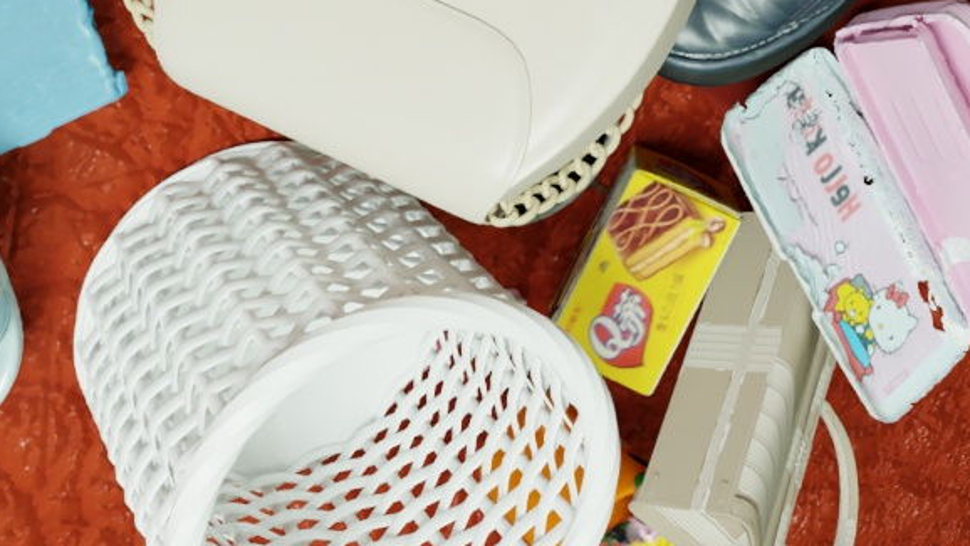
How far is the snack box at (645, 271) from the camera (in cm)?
80.4
